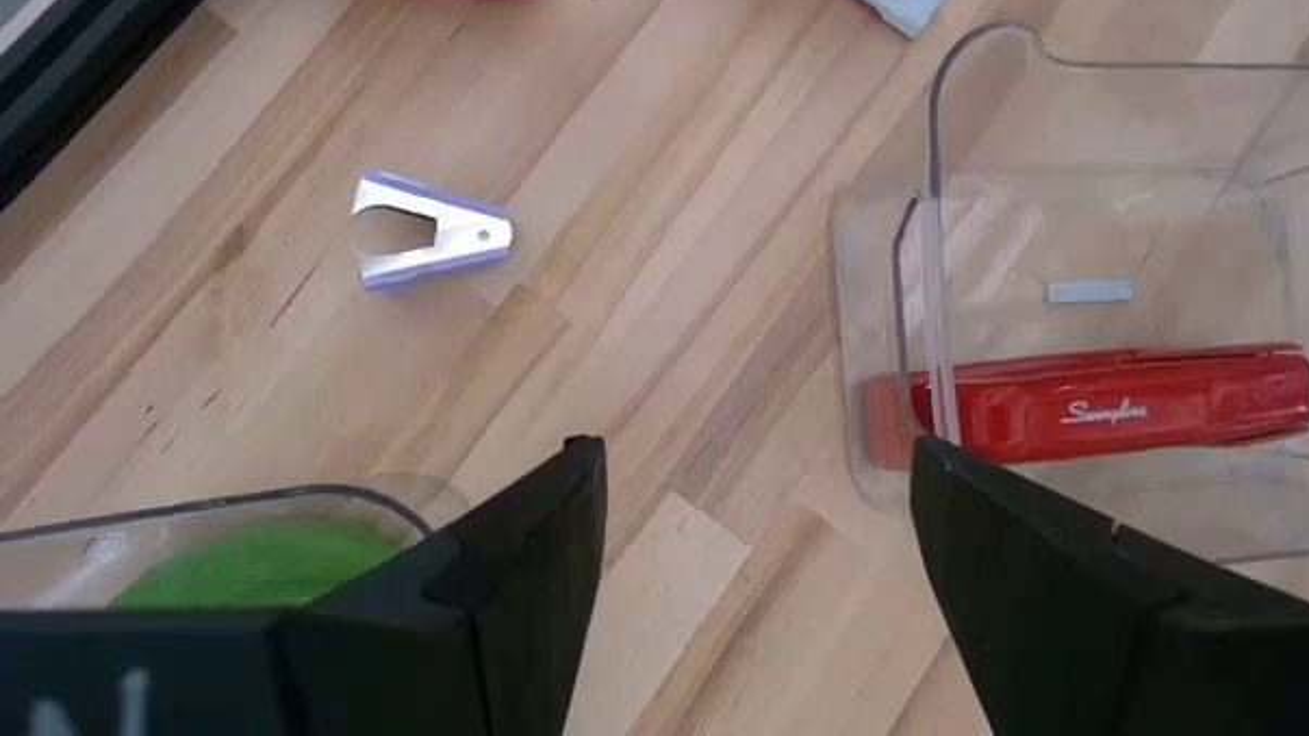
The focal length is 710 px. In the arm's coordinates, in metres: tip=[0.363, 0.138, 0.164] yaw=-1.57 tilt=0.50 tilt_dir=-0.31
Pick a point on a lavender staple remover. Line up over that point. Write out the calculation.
Lavender staple remover: at (472, 233)
Going straight down, the gripper lands at: (657, 453)
Offset right in the picture: about -0.071 m
Offset up in the picture: about 0.081 m
Picture right, in the arm's axes = (cos(yaw), sin(yaw)) = (cos(-1.57), sin(-1.57)) = (0.001, -1.000)
Picture up, in the arm's axes = (-sin(yaw), cos(yaw)) = (1.000, 0.001)
Move = offset right * picture right + offset up * picture up = -0.071 * (0.001, -1.000) + 0.081 * (1.000, 0.001) = (0.081, 0.071) m
Goal = tip + move = (0.363, 0.138) + (0.081, 0.071) = (0.444, 0.209) m
Distance to move = sqrt(0.081^2 + 0.071^2) = 0.108 m
Lined up to begin with (within 0.02 m)? 0.108 >= 0.02, so no
